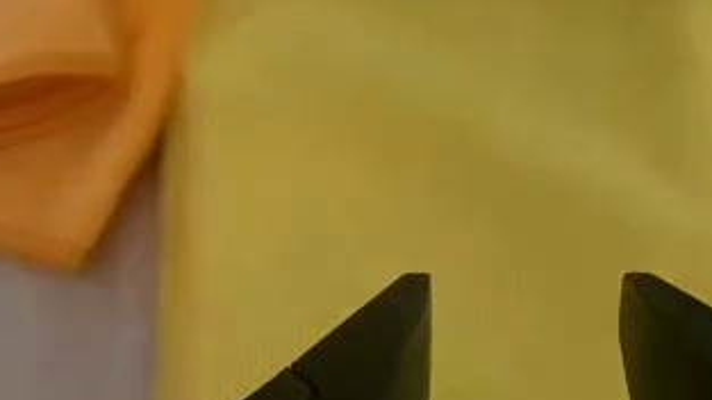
What is the direct line distance between the spot at pixel <346, 112> and the spot at pixel <46, 110>, in metres? Return JSON.

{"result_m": 0.077}

Identify the one closer to the camera: the spot at pixel <549, 394> or the spot at pixel <465, 164>. Return JSON.

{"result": "spot at pixel <549, 394>"}

Need depth of the spot at pixel <346, 112> from the camera. Measure in metres. Return JSON.

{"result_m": 0.214}

Give the 3D distance separating the spot at pixel <367, 351> and the spot at pixel <549, 394>. Measure in metres. Return JSON.

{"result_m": 0.113}

Depth order question: does the spot at pixel <80, 23> come after the spot at pixel <367, 351> going away from the camera? Return JSON.

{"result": true}

Order the spot at pixel <46, 110> and the spot at pixel <642, 323> by distance to the camera: which is closest? Return JSON.

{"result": "spot at pixel <642, 323>"}

what's the real distance the spot at pixel <465, 164> to the spot at pixel <80, 23>
Measure in metres. Return JSON.

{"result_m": 0.104}

